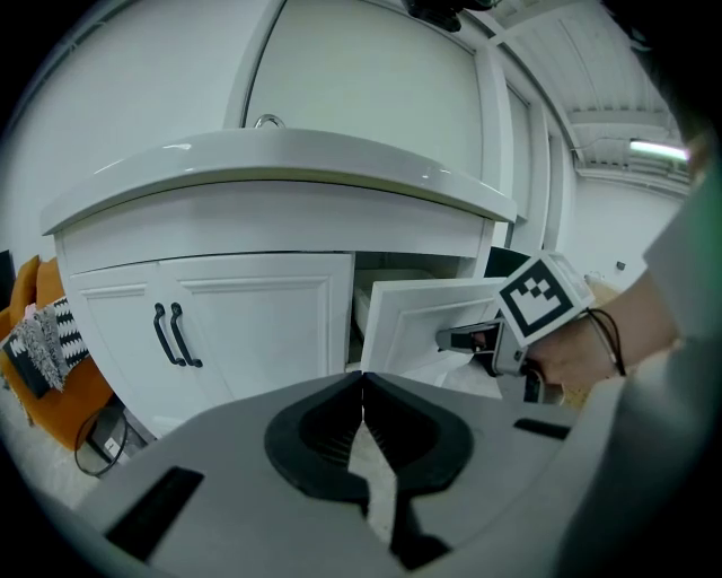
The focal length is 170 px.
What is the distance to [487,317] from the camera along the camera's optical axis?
0.934ft

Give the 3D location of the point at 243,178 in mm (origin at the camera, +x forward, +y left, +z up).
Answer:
(164, 144, 136)

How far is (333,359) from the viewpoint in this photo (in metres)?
0.32

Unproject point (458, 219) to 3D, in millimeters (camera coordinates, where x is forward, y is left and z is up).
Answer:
(291, -190, 136)

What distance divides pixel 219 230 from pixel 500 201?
1.574 ft

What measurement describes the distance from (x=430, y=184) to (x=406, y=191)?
0.119ft

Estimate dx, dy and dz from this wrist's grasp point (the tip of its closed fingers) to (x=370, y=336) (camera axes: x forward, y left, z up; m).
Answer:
(0.102, -0.005, -0.007)

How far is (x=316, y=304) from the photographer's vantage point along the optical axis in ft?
0.86

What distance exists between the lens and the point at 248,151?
131mm

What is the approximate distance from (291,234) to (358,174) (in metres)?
0.11

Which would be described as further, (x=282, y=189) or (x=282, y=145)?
(x=282, y=189)

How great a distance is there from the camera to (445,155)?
34.96 inches

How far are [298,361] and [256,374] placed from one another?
3.37 inches

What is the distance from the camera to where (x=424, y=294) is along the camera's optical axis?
198mm

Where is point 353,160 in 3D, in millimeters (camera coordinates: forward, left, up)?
(169, 8, 148)

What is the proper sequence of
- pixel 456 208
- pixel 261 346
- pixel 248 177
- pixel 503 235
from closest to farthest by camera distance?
pixel 248 177 < pixel 261 346 < pixel 456 208 < pixel 503 235

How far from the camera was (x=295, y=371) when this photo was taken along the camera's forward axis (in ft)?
0.97

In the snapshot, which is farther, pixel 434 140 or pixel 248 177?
pixel 434 140

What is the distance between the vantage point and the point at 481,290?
0.23 meters

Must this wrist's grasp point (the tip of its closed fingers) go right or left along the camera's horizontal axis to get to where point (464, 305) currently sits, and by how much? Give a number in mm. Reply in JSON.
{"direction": "right", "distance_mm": 149}

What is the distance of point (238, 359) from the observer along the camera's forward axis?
24.9 cm

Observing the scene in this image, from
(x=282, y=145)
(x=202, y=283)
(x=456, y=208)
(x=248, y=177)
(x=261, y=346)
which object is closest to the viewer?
(x=282, y=145)

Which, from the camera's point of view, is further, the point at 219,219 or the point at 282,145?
the point at 219,219

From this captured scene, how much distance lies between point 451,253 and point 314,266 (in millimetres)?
264

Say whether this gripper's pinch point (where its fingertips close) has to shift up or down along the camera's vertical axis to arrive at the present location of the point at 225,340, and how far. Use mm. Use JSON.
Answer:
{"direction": "down", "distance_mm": 30}

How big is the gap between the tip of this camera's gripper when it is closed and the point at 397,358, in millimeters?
151

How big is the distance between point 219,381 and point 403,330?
351 millimetres
